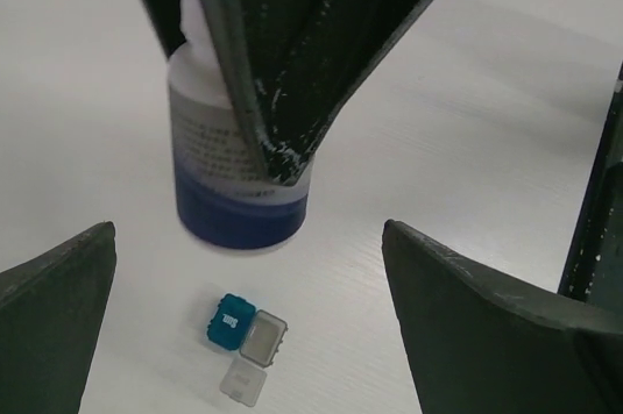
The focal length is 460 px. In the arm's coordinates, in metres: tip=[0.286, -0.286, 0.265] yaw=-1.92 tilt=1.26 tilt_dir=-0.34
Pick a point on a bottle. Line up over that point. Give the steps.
Bottle: at (227, 187)
Spot straight below the gripper: (249, 235)
Gap right in the image ~ -0.006 m
Gap up in the image ~ 0.012 m
Image right, in the arm's axes = (cos(yaw), sin(yaw)) = (cos(-1.92), sin(-1.92)) = (-0.342, -0.940)
Image up, in the arm's axes = (-sin(yaw), cos(yaw)) = (0.940, -0.342)
Move = gap right * image right + gap up * image up = -0.006 * (-0.342, -0.940) + 0.012 * (0.940, -0.342) = (0.013, 0.002) m
Goal = tip + move = (0.286, -0.286) + (0.013, 0.002) = (0.299, -0.284) m
Distance to move = sqrt(0.013**2 + 0.002**2) = 0.013 m
Lined up to begin with (within 0.02 m)? 0.013 < 0.02, so yes
